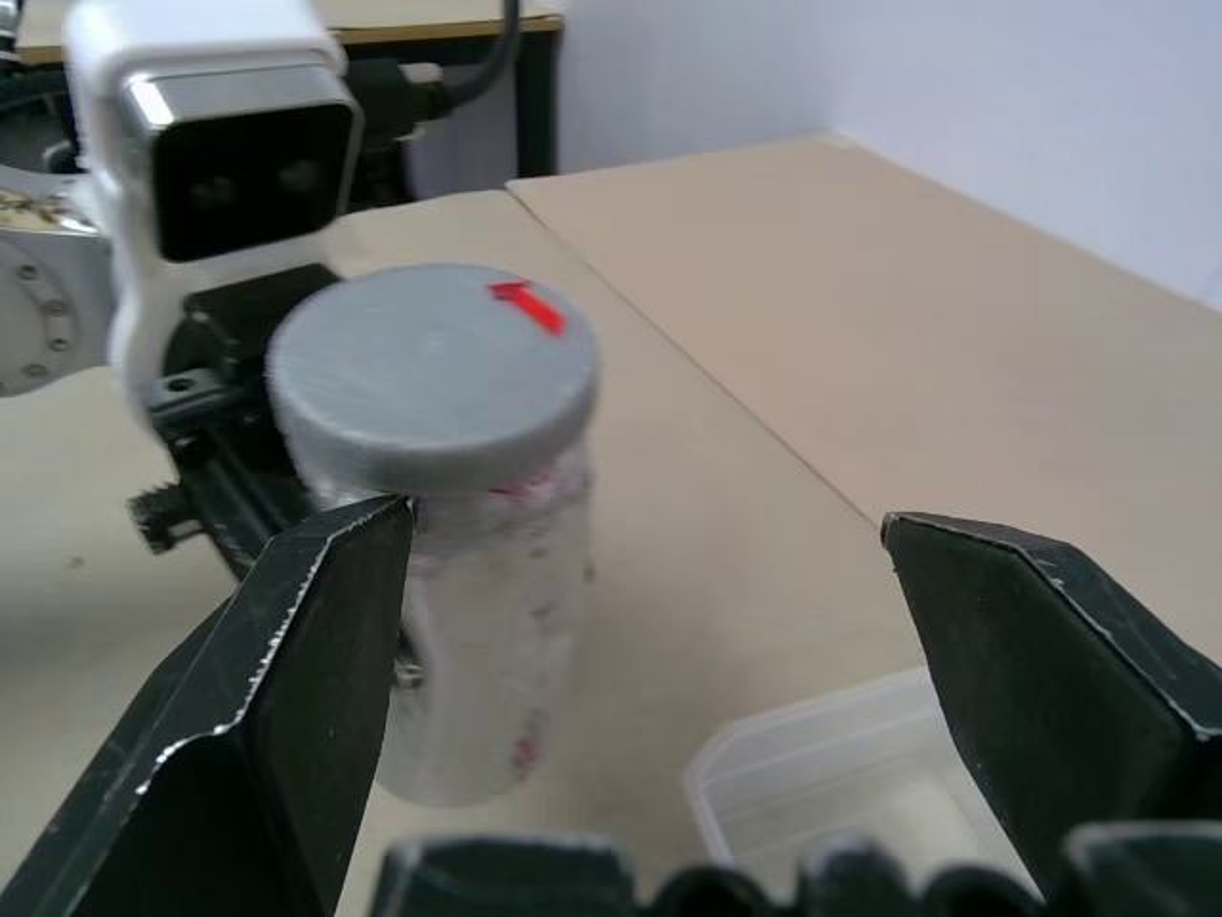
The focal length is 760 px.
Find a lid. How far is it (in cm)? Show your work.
Position in the image: (430, 373)
Opposite edges: (268, 390), (595, 369)
Size in the image = sqrt((595 - 268)^2 + (390 - 369)^2) = 328 px
Real size ≈ 4.8 cm
Depth = focal length * real size / size in the image = 760 * 4.8 / 328 = 11.1 cm
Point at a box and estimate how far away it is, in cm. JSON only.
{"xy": [841, 784], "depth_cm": 26.1}
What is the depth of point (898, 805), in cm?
25.8
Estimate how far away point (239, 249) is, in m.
0.16
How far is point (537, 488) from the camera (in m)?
0.11
